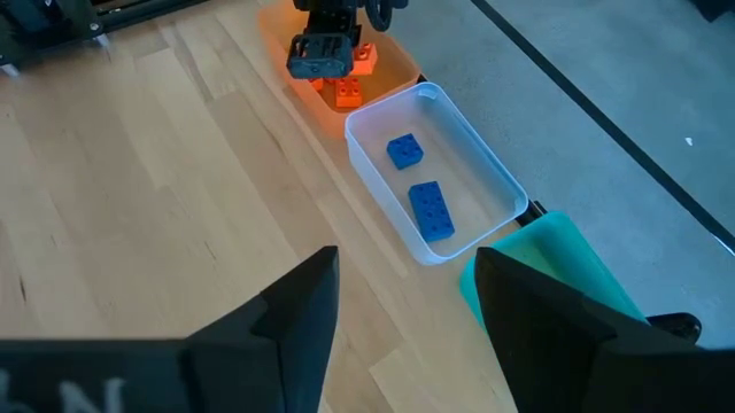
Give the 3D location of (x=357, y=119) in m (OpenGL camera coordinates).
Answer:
(-0.010, 0.095, -0.411)

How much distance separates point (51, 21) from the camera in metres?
0.45

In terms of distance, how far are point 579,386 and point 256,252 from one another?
14.61 inches

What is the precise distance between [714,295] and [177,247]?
5.865ft

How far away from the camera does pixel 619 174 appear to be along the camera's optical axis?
1501mm

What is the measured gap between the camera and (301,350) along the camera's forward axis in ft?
0.24

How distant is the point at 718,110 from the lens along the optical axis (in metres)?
1.71

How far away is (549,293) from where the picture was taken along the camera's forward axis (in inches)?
2.99

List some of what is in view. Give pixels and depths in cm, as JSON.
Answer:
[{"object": "green tub", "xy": [574, 270], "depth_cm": 40.6}]

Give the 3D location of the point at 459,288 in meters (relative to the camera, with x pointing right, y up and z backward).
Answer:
(0.102, -0.091, -0.408)

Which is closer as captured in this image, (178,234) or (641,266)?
(178,234)

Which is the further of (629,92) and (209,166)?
(629,92)

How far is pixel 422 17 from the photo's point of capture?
170.3 cm

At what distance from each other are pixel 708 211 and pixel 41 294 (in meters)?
2.04

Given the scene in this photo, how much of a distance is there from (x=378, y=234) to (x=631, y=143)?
1.62 metres

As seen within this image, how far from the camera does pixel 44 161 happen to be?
0.41 metres

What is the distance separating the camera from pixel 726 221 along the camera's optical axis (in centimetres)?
147.8

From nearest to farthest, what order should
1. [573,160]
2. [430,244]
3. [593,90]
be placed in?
[430,244], [573,160], [593,90]
